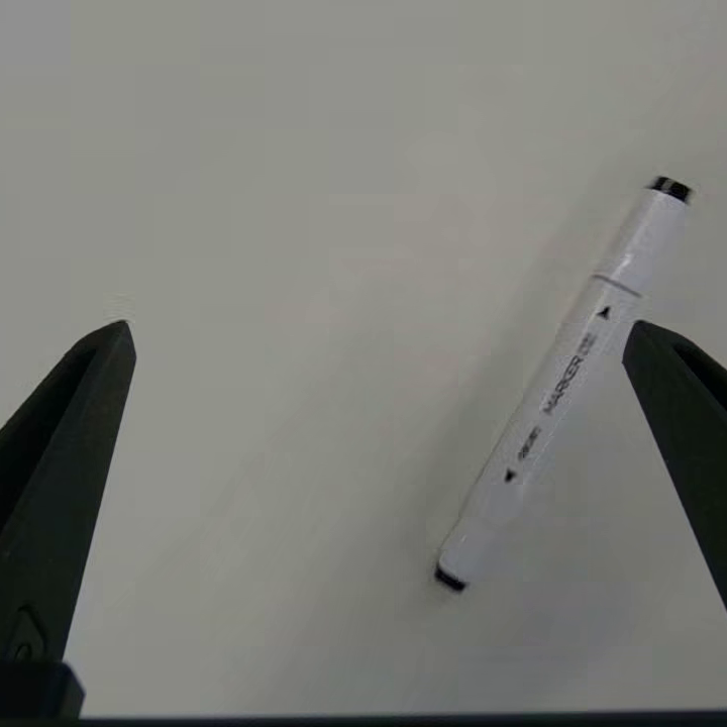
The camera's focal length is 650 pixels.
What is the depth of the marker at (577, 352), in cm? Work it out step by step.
Physical size ≈ 15.7 cm
Edge pixels: (444, 584), (676, 182)
Apparent size = √((676 − 444)² + (584 − 182)²) = 464 px
Depth = focal length × physical size ÷ apparent size = 650 × 15.7 ÷ 464 = 22.0 cm
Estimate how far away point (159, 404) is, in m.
0.263
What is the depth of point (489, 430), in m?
0.235
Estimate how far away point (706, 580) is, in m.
0.221
